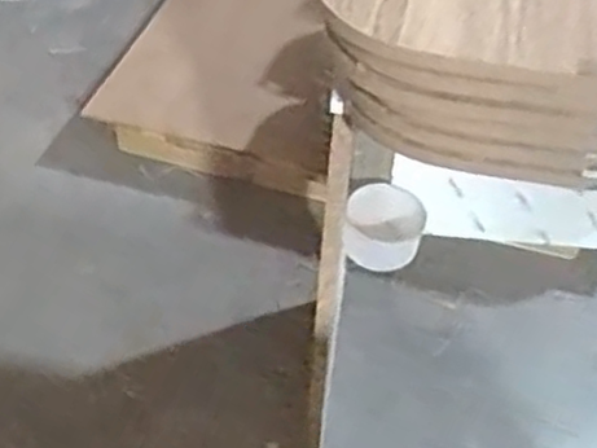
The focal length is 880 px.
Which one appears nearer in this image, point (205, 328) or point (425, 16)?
point (425, 16)

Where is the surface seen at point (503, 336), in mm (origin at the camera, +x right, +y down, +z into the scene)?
(398, 221, 1803)

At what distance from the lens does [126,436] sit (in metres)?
1.596

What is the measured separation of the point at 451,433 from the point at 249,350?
396mm

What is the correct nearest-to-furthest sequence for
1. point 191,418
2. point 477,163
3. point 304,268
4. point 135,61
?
1. point 477,163
2. point 191,418
3. point 304,268
4. point 135,61

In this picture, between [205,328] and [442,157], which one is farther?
[205,328]

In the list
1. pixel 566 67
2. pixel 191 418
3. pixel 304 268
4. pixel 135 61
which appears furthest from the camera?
pixel 135 61

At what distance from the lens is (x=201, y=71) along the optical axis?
2.174m

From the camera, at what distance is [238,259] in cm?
184.5

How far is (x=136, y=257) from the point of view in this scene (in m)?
1.879

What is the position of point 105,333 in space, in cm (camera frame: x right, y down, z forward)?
(-39.5, 22.4, 176.8)

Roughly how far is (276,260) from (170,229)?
25.4 cm

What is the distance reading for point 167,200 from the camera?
1.953 metres

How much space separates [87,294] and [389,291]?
634 mm

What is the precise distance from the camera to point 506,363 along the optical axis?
175.8 centimetres

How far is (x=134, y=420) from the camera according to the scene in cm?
161.9

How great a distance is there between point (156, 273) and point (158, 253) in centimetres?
5.3

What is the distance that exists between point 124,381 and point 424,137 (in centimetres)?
103.0

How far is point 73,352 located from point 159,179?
0.498 meters

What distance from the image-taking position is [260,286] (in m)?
1.795

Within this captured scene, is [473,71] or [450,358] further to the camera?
[450,358]

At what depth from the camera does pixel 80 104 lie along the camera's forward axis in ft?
7.094

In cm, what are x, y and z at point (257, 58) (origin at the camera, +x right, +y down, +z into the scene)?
(-10.1, -39.0, 208.7)
